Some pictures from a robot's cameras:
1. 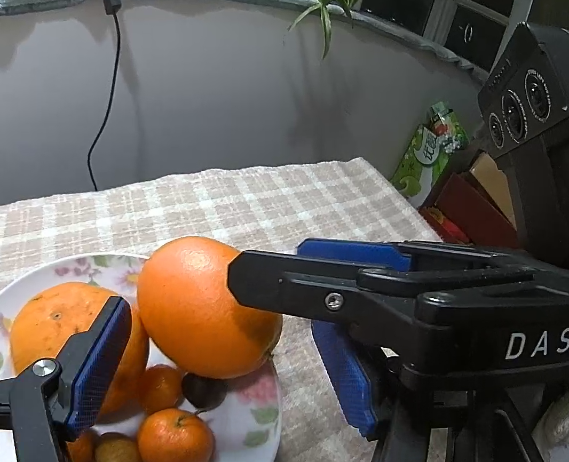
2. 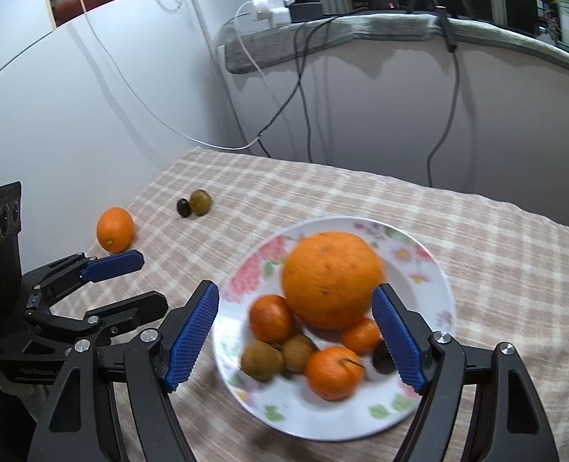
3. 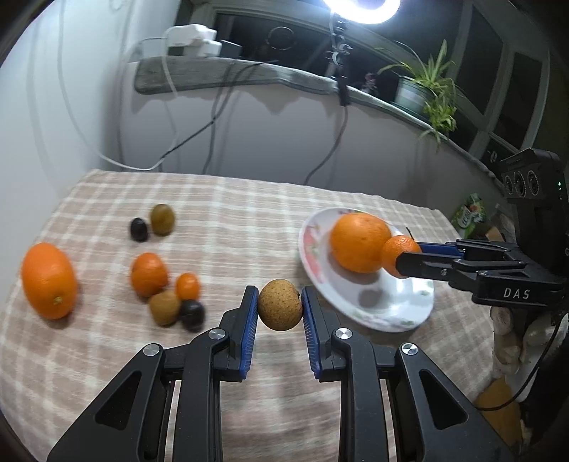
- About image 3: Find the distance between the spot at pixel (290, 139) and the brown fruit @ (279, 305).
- Around 0.451 metres
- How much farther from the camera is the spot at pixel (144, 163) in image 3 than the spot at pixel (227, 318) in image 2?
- 0.254 metres
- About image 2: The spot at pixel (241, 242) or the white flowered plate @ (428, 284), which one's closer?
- The white flowered plate @ (428, 284)
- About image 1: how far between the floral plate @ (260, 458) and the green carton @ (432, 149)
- Around 0.779 metres
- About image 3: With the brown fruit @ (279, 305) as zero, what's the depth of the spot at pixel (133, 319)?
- Around 0.043 metres
